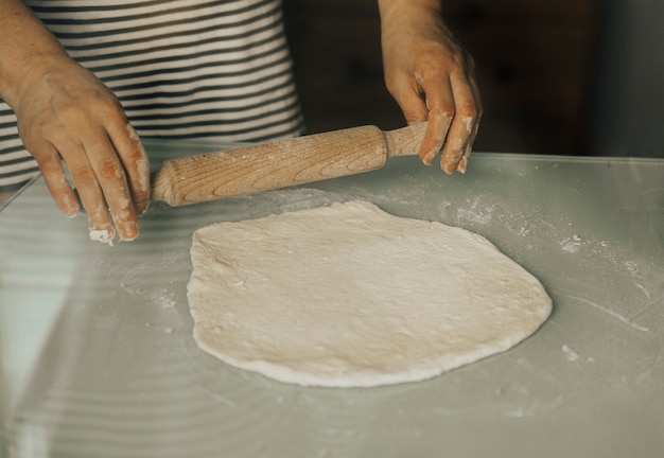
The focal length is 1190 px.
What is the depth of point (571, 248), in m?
1.19
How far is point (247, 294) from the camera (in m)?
1.11
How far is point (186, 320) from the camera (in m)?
1.08
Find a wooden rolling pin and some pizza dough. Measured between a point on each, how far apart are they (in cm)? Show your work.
Wooden rolling pin: at (281, 163), depth ≈ 118.4 cm
Pizza dough: at (356, 297), depth ≈ 109.6 cm
Gap across the image ≈ 14.7 cm
Depth gap = 118.4 - 109.6 = 8.8 cm
Distance = √(gap across the image² + depth gap²) = √(14.7² + 8.8²) = 17.1 cm
